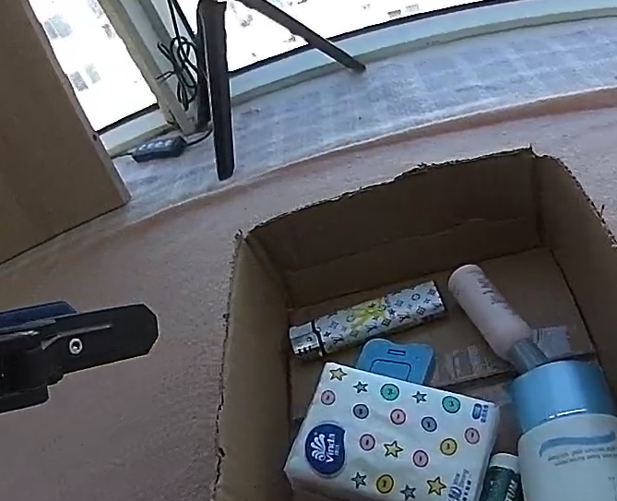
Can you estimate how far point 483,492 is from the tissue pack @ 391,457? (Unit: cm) 3.9
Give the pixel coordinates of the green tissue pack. Green tissue pack not visible.
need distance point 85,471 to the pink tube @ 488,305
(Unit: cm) 25.0
